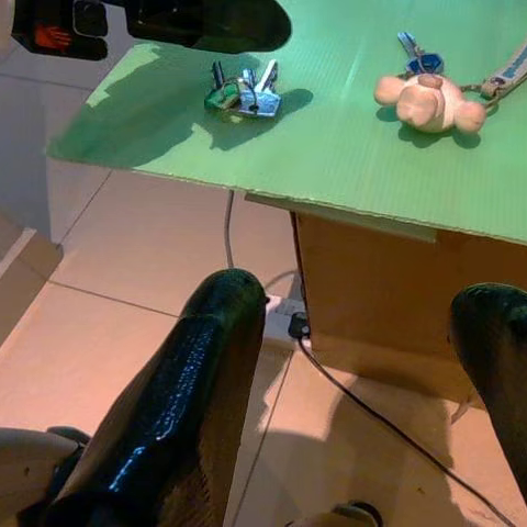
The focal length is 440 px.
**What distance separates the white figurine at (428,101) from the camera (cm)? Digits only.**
21.2

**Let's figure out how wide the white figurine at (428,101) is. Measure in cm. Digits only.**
2.8

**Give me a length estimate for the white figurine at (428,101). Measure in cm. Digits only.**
5.4

